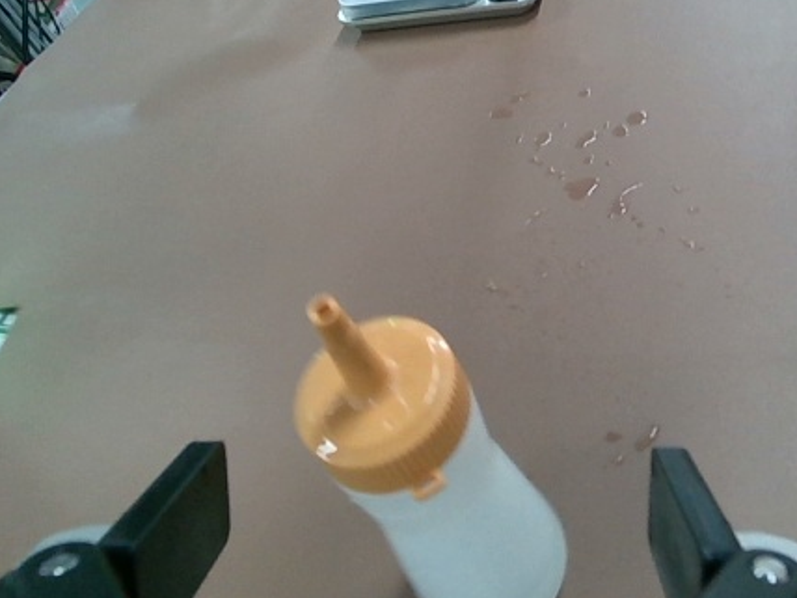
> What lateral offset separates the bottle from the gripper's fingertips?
left: 2.0 centimetres
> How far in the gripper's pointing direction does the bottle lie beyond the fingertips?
4.8 centimetres
